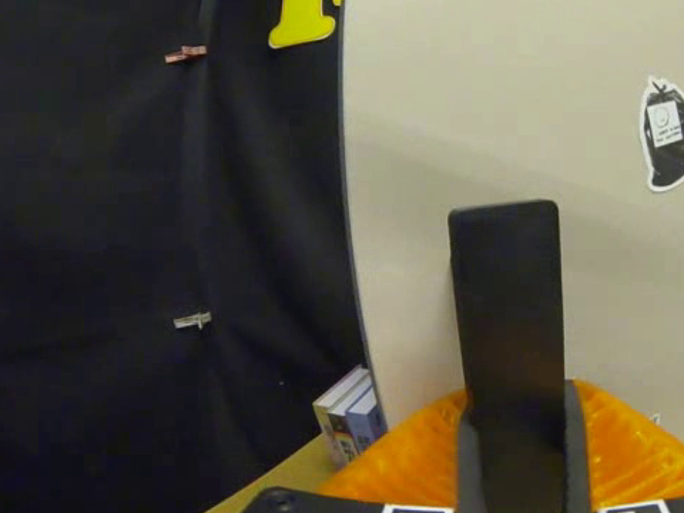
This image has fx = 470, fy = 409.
The range from the camera to the spot at pixel x=153, y=163 is 99.7 centimetres.
From the lens, the spot at pixel x=193, y=368 is about 110.2 centimetres away.
The spot at pixel x=221, y=392 and the spot at pixel x=193, y=368 are 11.3 centimetres apart.
From the viewpoint of this photo, the spot at pixel x=221, y=392 is 115.8 centimetres away.
The depth at the spot at pixel x=309, y=325 is 105.2 centimetres.
